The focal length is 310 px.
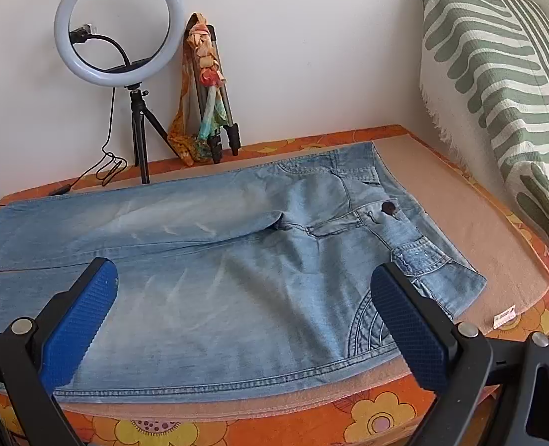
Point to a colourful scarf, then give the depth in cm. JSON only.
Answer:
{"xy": [207, 96], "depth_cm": 55.0}

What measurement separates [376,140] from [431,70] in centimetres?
22.3

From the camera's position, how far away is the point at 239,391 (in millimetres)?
256

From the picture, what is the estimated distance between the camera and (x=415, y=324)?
8.2 centimetres

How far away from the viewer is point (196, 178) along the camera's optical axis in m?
0.612

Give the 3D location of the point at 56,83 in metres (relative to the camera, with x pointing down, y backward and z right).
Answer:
(-0.312, -0.530, -0.508)

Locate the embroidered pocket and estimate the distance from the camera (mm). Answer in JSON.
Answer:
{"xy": [369, 334], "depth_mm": 293}

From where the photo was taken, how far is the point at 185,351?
0.291m

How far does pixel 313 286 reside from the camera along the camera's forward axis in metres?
0.354

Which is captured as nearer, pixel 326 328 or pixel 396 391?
pixel 396 391

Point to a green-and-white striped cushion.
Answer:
(538, 101)

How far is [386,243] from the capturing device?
37.8cm

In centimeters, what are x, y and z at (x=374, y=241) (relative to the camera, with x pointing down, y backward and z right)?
(2.7, -38.6, 13.0)

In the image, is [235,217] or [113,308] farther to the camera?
[235,217]

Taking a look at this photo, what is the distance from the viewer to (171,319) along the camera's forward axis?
32.6 centimetres

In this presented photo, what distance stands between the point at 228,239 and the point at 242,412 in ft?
0.835

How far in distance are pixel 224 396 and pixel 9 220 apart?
64.6 cm

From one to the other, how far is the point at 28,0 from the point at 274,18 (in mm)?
591

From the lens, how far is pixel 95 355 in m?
0.281

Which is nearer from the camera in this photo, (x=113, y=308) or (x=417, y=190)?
(x=113, y=308)
